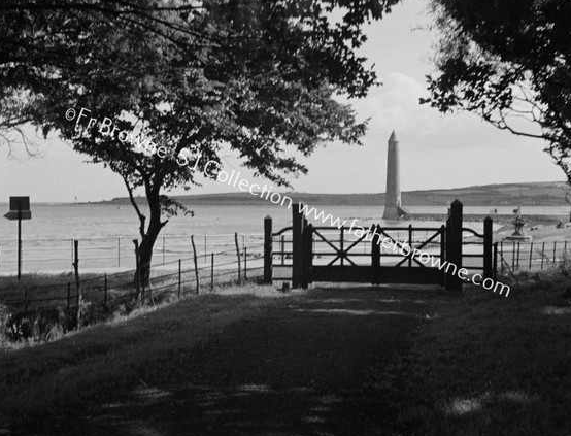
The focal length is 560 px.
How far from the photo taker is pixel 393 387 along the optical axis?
5329 mm

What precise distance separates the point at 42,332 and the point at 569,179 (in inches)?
317

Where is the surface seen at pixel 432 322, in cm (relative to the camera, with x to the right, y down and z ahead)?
(233, 165, 888)

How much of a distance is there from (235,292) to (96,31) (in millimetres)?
7290

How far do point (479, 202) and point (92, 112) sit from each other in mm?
7857

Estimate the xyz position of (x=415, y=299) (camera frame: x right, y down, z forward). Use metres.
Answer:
(2.72, 1.70, 11.67)

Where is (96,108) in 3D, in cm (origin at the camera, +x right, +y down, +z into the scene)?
(-362, -209, 1078)

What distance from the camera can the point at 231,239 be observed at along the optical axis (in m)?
38.0

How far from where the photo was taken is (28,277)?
591 inches

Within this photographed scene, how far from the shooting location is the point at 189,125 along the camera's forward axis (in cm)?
1230

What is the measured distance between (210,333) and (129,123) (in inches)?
269

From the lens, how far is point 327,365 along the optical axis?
6.04 m

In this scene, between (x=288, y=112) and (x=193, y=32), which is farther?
(x=288, y=112)

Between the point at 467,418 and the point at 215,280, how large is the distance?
1158cm

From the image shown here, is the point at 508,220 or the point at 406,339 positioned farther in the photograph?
the point at 508,220

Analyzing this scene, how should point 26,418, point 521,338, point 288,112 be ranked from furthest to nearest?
point 288,112 → point 521,338 → point 26,418

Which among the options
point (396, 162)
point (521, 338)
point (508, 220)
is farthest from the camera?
point (508, 220)

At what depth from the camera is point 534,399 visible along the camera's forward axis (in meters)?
4.54

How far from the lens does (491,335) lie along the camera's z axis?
7013mm

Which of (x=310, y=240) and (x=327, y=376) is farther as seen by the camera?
(x=310, y=240)

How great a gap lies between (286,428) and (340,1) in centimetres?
334

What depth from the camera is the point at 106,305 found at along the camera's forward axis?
36.1 ft

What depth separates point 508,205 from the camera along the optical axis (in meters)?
6.11
